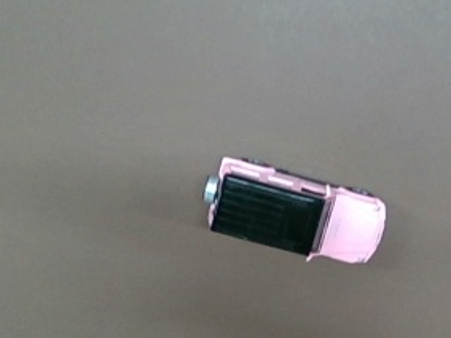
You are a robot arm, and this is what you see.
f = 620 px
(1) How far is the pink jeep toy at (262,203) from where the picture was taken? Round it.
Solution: 17 inches
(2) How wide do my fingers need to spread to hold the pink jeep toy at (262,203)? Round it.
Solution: 2 inches
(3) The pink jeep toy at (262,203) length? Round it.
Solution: 5 inches
